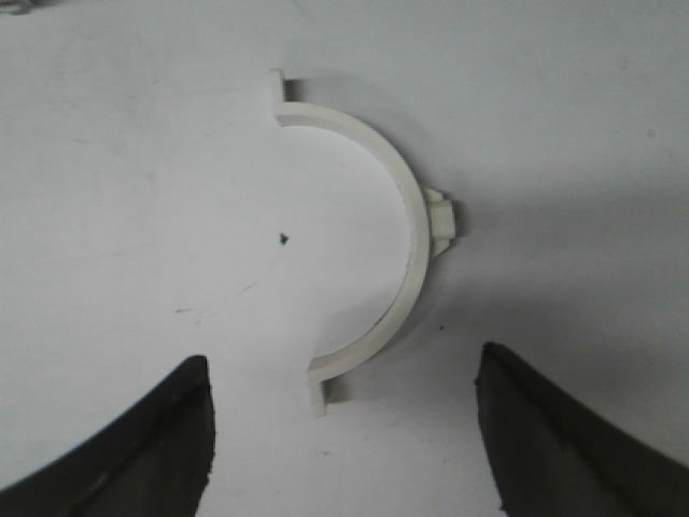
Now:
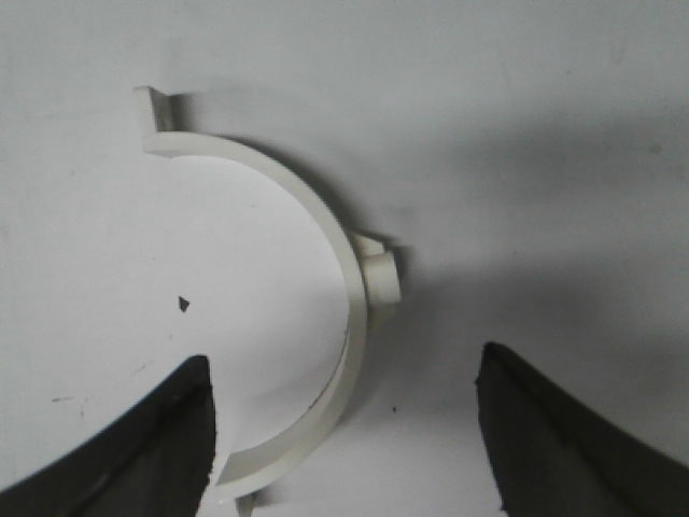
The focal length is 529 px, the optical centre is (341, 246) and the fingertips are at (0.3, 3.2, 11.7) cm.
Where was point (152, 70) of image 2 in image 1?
[275, 60]
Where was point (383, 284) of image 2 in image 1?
[443, 223]
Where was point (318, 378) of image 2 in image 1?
[383, 300]
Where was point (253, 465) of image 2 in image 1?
[334, 360]
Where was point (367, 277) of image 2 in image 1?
[431, 216]
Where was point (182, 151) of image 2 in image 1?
[299, 118]
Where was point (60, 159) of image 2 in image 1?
[200, 124]
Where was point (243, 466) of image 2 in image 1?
[325, 361]
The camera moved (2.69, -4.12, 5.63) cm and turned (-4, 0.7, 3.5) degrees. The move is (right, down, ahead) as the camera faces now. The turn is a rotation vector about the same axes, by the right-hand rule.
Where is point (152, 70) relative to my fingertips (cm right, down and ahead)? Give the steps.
Match in image 1: (275, 60)
Lens distortion: small
Corrected for the turn = (275, 60) rotated by (4, -0.7, -3.5) degrees = (254, 22)
Parallax in x = 254 - 152 = 102 px
Pixels from centre = 254 - 341 = -87 px
Depth = (focal length * move right - pixels from centre * move ahead) / parallax = (529 * 2.69 - (-87) * 5.63) / 102 = (1423.01 - (-489.81)) / 102 = 1912.82 / 102 = 18.8 cm
Right of the camera = (x - centre x) * depth / focal length = (152 - 341) * 18.8 / 529 = -6.7 cm
Down from the camera = (y - centre y) * depth / focal length = (70 - 246) * 18.8 / 529 = -6.3 cm
Offset = (right, down, depth) - fingertips = (-6.7, -6.3, 18.8) - (0.3, 3.2, 11.7) = (-7.0, -9.5, 7.1) cm
Between the fingers? no
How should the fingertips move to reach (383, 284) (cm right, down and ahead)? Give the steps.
Match in image 1: (443, 223)
Lens distortion: small
Corrected for the turn = (443, 223) rotated by (4, -0.7, -3.5) degrees = (434, 180)
Parallax in y = 180 - 284 = -104 px
Pixels from centre = 180 - 246 = -66 px
Depth = (focal length * move down - pixels from centre * move ahead) / parallax = (529 * (-4.12) - (-66) * 5.63) / (-104) = (-2179.48 - (-371.58)) / (-104) = -1807.9 / (-104) = 17.4 cm
Right of the camera = (x - centre x) * depth / focal length = (383 - 341) * 17.4 / 529 = 1.4 cm
Down from the camera = (y - centre y) * depth / focal length = (284 - 246) * 17.4 / 529 = 1.2 cm
Offset = (right, down, depth) - fingertips = (1.4, 1.2, 17.4) - (0.3, 3.2, 11.7) = (1.1, -2.0, 5.7) cm
Between the fingers? no
